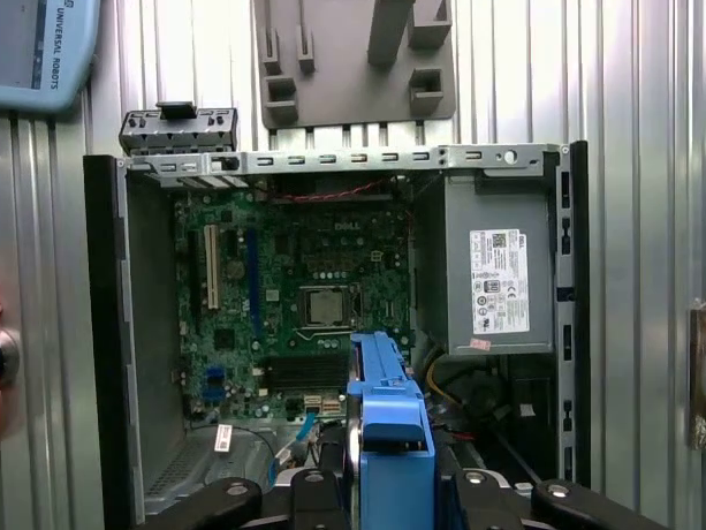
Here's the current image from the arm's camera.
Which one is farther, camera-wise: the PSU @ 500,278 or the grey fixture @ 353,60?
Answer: Probably the grey fixture.
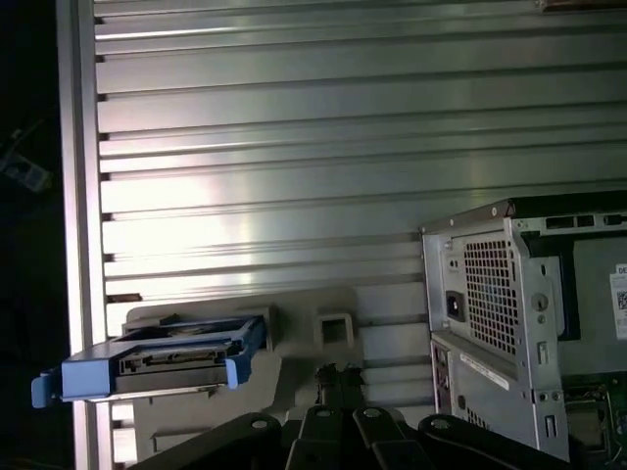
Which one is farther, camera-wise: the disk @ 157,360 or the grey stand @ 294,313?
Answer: Probably the grey stand.
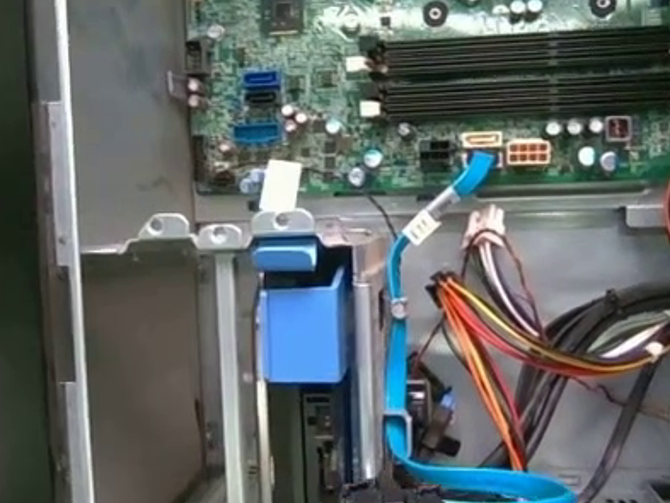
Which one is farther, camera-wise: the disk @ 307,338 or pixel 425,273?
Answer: Probably pixel 425,273.
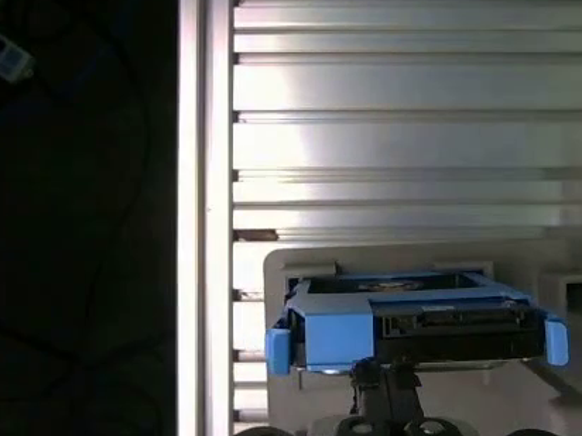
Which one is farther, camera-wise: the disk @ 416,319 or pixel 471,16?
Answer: Probably pixel 471,16.
